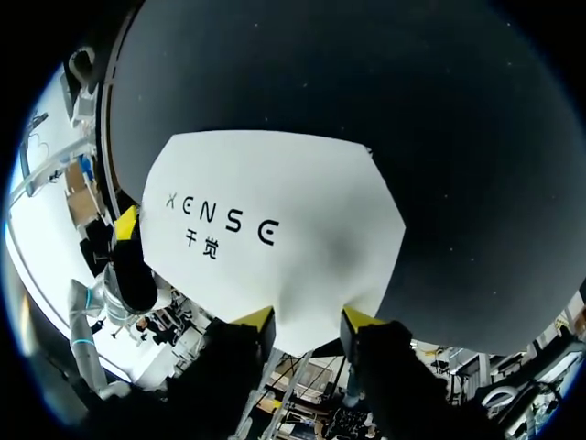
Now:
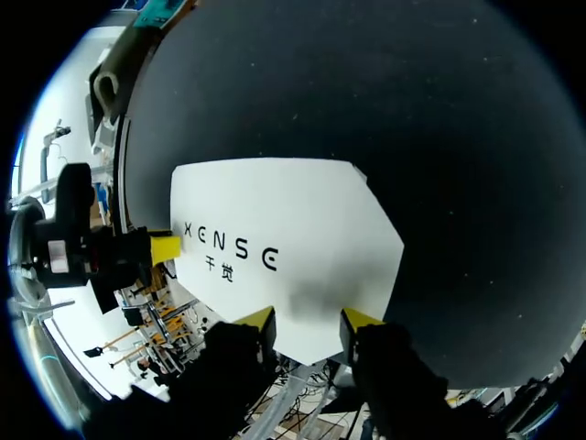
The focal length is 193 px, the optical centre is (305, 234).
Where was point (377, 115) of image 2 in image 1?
[392, 97]
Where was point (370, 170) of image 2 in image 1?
[381, 151]
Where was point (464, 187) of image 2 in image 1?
[466, 180]
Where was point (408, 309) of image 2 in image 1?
[402, 278]
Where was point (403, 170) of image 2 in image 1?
[411, 155]
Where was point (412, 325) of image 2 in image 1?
[403, 292]
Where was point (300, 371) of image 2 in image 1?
hidden
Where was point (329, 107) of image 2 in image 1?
[341, 81]
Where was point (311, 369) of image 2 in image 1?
hidden
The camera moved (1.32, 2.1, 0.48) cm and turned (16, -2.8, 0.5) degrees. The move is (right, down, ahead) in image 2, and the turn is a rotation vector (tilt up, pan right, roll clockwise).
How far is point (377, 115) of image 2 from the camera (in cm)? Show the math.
Same point in image 1: (392, 97)
Lens distortion: too large to triangulate
Estimated depth ≈ 11.6 cm
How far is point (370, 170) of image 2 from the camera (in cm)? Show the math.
Same point in image 1: (381, 151)
Lens distortion: too large to triangulate
Estimated depth ≈ 13.0 cm
